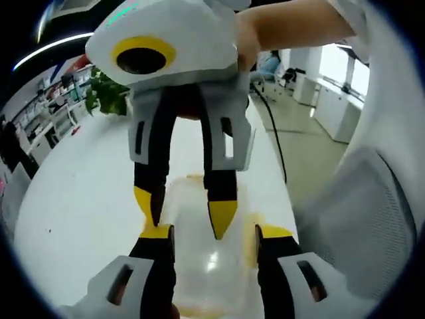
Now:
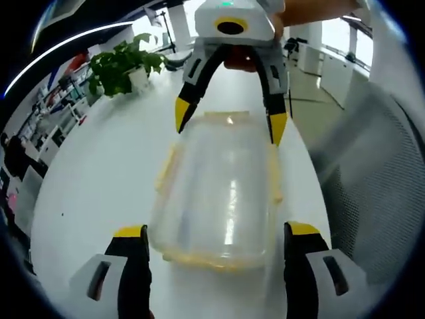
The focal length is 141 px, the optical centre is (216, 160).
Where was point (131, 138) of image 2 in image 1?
[121, 171]
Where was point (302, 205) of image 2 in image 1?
hidden
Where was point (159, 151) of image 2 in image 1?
hidden
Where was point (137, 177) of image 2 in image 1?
[125, 217]
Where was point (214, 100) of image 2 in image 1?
hidden
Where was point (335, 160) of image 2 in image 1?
[316, 220]
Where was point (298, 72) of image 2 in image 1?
[293, 102]
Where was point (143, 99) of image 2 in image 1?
hidden
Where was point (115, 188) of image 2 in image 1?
[104, 222]
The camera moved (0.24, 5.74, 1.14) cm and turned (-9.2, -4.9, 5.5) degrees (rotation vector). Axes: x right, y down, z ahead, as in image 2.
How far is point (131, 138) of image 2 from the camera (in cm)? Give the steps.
Same point in image 1: (121, 171)
Lens distortion: too large to triangulate
Estimated depth ≈ 31.5 cm
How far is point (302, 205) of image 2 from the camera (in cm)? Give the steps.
Same point in image 1: hidden, so can't triangulate
Estimated depth ≈ 16.5 cm
